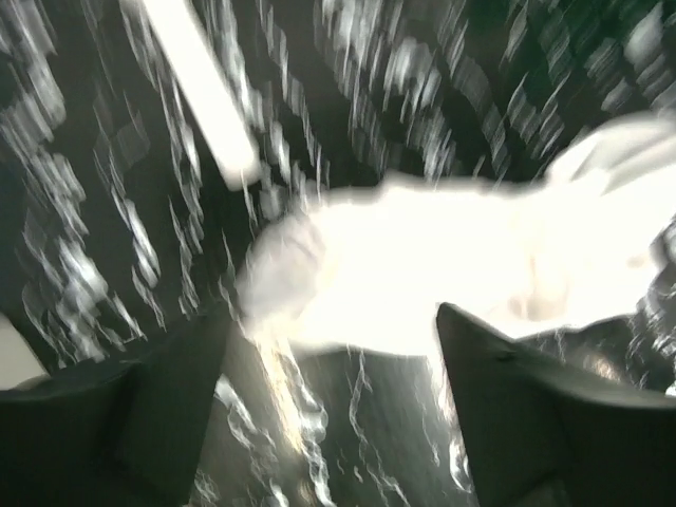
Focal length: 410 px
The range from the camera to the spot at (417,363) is 12.7 inches.
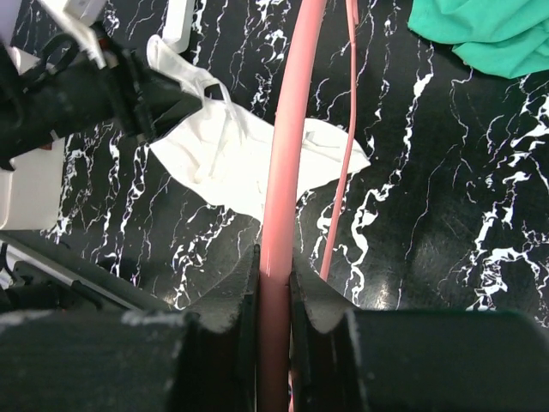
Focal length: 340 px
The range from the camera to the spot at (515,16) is 11.9 inches.
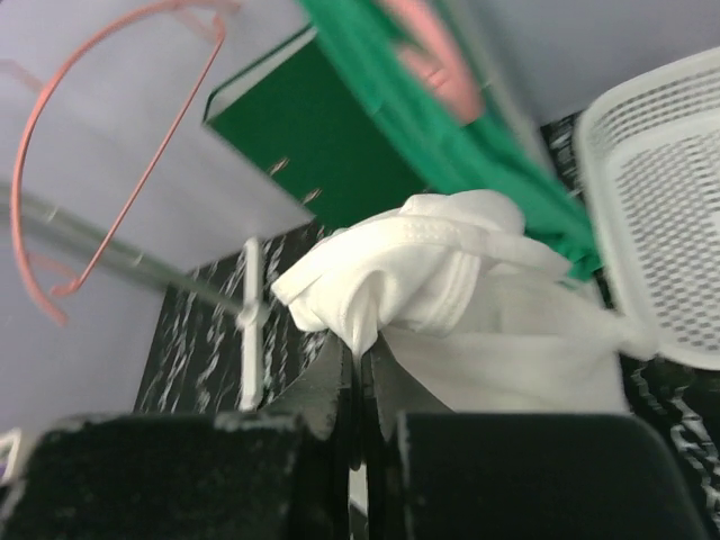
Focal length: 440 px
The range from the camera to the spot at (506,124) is 15.7 inches.
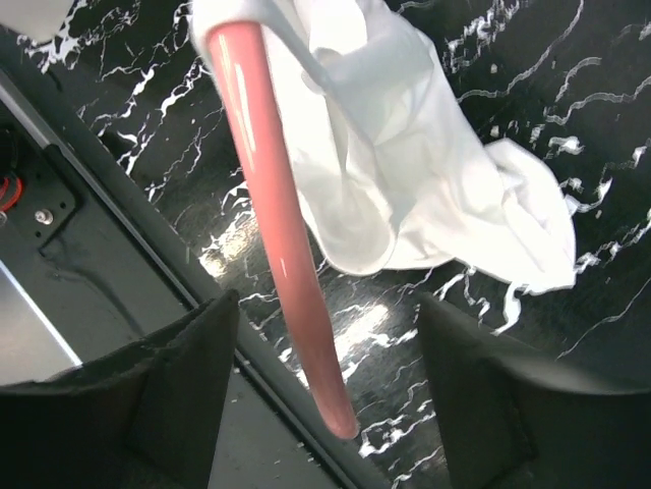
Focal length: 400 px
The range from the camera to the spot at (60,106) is 15.2 inches.
